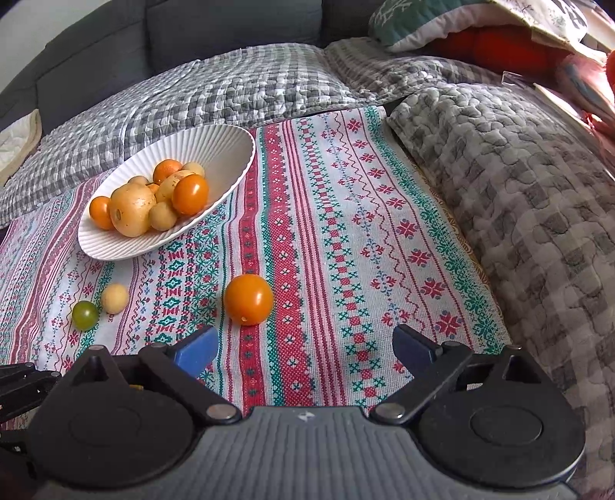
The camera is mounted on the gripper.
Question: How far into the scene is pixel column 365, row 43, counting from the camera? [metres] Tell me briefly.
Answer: The range from the camera to pixel column 365, row 43 is 0.544 m.

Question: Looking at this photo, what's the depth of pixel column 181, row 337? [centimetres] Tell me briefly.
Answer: Along the camera's viewing axis, pixel column 181, row 337 is 18.5 cm out.

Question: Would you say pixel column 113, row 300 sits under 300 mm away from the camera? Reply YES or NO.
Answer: YES

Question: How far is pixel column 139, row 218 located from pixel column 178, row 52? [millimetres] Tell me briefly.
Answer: Measured in 3D, the distance from pixel column 139, row 218 to pixel column 178, row 52 is 775 mm.

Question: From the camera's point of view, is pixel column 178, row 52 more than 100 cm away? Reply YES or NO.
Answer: NO

